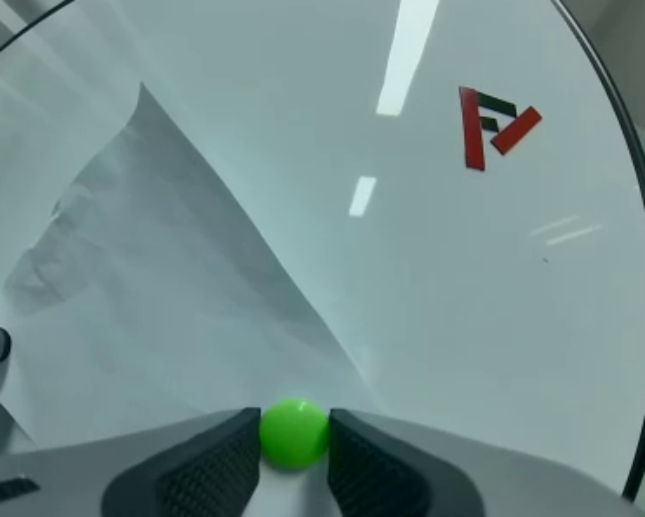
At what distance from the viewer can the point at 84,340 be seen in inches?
4.14

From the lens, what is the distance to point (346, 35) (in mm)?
145

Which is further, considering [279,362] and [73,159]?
[73,159]

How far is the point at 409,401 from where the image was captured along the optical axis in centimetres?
10.1

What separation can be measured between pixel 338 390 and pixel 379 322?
33mm

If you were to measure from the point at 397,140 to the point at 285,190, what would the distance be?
2.43 inches

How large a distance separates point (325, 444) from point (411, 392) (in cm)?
4.6

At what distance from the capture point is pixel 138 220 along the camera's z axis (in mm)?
129

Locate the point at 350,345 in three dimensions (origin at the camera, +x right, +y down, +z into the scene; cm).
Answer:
(1.2, 3.6, 10.6)

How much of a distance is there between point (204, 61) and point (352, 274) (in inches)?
6.65

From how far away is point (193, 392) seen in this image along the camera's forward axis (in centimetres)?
10.5

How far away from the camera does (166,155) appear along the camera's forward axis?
5.45 inches

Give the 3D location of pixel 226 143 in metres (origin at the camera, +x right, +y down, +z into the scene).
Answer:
(-0.049, -0.062, 0.128)

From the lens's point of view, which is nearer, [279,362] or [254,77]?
[279,362]

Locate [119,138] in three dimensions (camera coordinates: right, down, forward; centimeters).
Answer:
(-13.0, -8.1, 13.4)

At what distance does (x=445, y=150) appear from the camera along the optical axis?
0.125 m

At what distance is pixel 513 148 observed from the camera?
0.126 m

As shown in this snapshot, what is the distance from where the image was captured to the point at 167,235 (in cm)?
12.6

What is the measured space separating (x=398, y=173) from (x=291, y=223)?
2.23 inches

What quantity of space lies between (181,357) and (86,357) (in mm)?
61

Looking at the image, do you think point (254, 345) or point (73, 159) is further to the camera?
point (73, 159)
